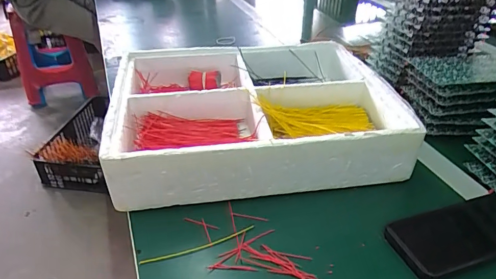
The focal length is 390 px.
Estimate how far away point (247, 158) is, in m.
0.536
